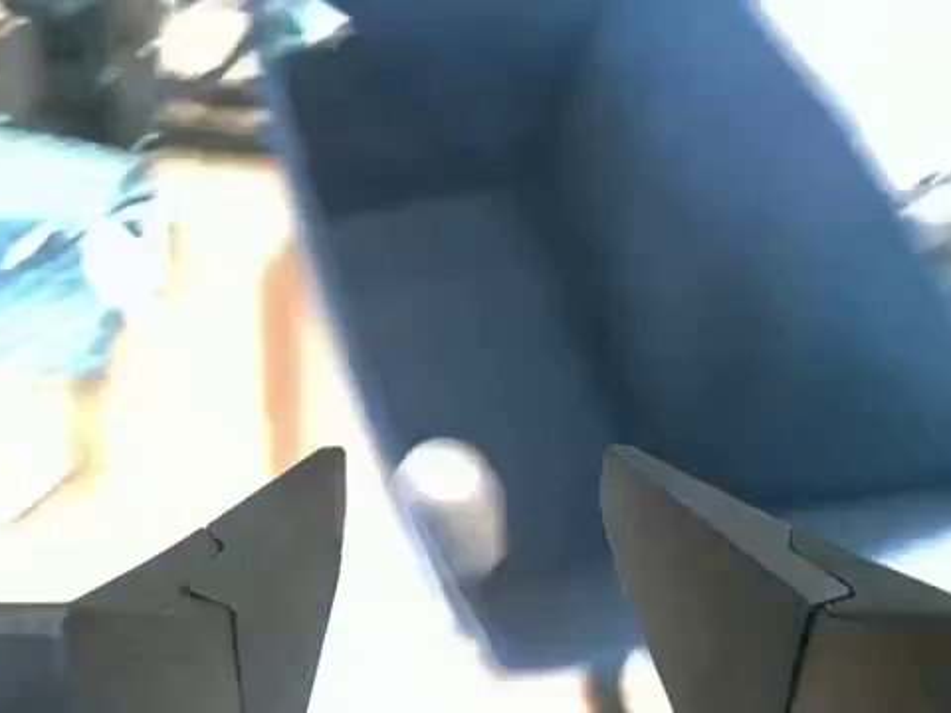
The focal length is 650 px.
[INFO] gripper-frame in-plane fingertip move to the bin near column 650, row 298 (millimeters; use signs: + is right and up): 154, -61
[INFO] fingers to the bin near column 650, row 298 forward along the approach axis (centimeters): 34.4
